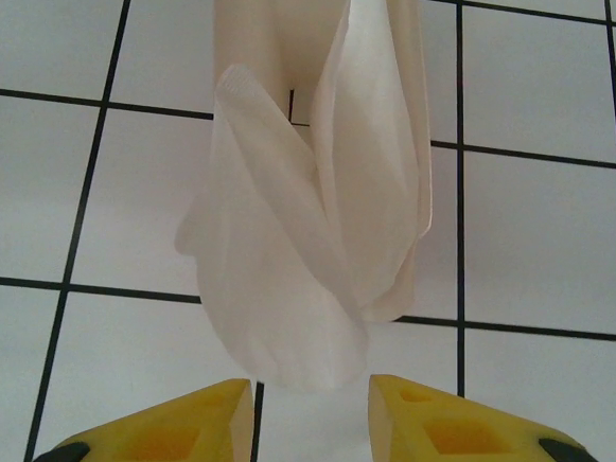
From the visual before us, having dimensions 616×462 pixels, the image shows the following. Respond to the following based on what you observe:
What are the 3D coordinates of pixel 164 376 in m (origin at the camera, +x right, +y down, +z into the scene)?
(-0.068, 0.069, 0.195)

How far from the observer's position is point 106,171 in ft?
0.712

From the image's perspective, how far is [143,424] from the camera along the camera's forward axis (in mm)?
68

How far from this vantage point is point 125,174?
218 mm

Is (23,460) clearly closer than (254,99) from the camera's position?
No

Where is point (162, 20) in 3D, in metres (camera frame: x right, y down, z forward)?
(-0.084, -0.122, 0.243)

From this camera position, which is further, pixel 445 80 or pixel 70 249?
pixel 445 80

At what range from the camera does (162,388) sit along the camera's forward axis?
0.194m

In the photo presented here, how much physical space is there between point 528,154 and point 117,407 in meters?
0.258

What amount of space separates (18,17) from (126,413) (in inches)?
8.80

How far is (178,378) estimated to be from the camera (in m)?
0.196

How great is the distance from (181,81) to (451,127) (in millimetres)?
155

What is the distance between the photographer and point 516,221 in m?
0.234

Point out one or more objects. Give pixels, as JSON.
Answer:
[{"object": "crumpled white coffee filter", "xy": [301, 229]}]

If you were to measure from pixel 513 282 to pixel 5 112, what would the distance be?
0.286m

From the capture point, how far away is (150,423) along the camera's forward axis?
68 mm

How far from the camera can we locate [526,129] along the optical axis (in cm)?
24.9

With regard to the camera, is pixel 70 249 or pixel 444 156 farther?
pixel 444 156
